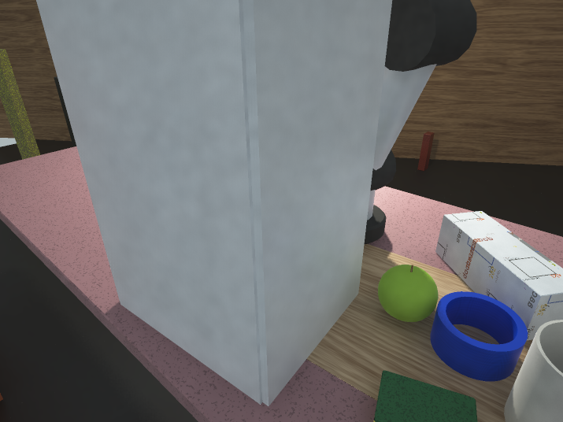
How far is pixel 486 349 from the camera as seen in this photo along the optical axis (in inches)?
15.64

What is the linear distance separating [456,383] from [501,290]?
0.15 metres

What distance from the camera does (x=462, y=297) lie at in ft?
1.54

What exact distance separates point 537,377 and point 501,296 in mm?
182

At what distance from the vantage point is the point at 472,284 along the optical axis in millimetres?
551

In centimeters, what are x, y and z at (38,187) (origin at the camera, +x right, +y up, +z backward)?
(-59.7, 5.8, -89.0)

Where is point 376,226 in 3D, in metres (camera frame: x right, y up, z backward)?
(0.169, -0.027, -0.652)

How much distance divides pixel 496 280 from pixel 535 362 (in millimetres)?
187

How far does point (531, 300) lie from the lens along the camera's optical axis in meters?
0.45

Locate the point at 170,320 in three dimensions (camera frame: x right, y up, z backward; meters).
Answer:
(-0.136, -0.134, -0.448)

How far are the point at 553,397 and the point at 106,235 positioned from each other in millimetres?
493

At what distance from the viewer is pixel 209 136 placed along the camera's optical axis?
0.28 m

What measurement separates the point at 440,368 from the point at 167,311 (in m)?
0.33

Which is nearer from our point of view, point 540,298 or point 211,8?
point 211,8

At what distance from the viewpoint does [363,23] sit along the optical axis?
328 millimetres

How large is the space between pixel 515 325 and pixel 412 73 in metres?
0.34

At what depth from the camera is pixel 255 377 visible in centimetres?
37.8

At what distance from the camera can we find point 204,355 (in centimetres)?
42.9

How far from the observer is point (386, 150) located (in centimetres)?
58.4
